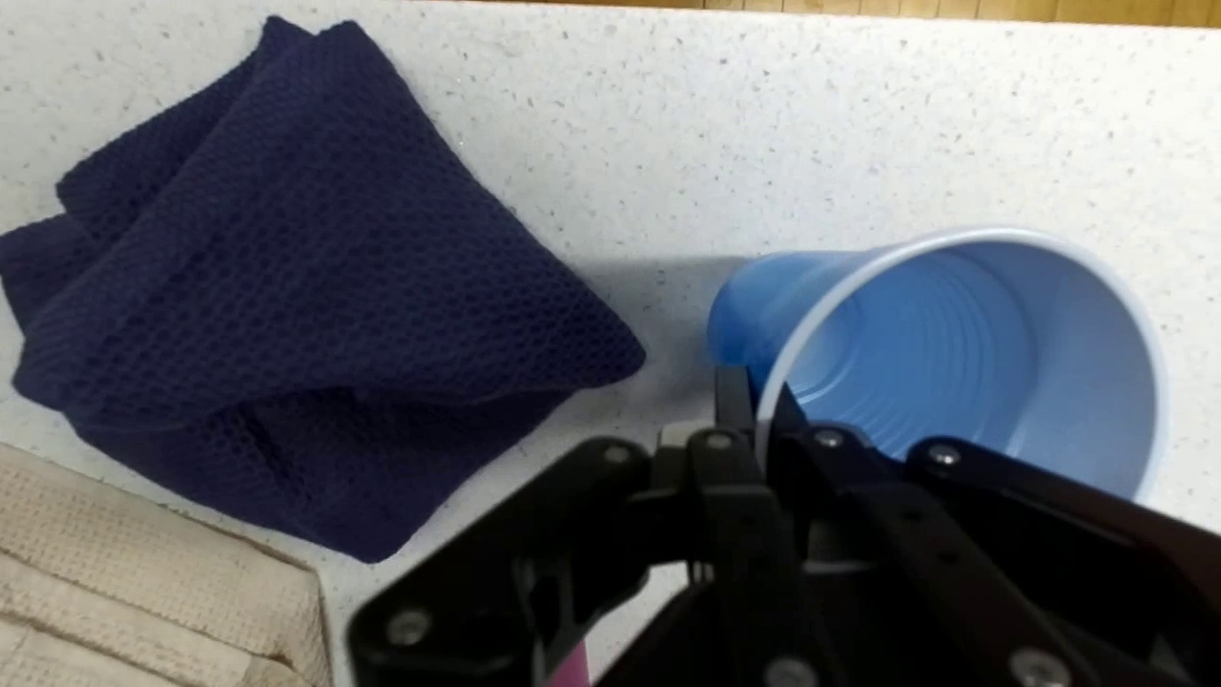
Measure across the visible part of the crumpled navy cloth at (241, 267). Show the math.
Real size ≈ 17.6 cm
Endpoints: (122, 134), (447, 497)
Size in the image = √((447 − 122)² + (497 − 134)²) = 487 px
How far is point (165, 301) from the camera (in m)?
0.211
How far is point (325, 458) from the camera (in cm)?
26.7
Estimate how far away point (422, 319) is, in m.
0.233
